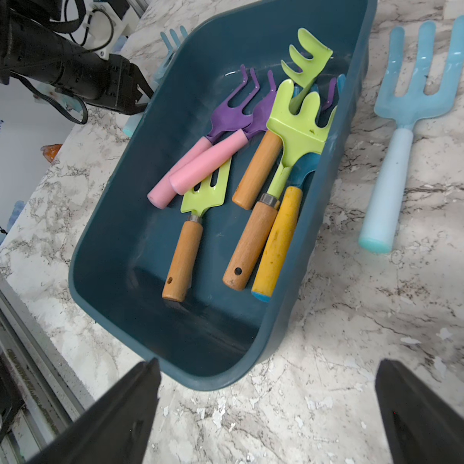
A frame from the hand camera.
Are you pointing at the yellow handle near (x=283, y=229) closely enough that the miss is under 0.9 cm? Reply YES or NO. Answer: NO
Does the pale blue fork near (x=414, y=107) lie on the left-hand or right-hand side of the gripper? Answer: right
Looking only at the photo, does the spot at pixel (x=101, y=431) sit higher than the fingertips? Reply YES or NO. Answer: NO
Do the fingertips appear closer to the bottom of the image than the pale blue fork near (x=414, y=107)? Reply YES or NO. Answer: YES
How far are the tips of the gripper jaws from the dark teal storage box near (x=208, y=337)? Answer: around 15.5 cm
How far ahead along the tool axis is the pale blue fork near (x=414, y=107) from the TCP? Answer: around 19.4 cm
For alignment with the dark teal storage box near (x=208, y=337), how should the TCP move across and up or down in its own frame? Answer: left: 4.9 cm and down: 10.0 cm
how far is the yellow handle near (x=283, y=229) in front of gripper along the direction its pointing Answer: around 13.9 cm
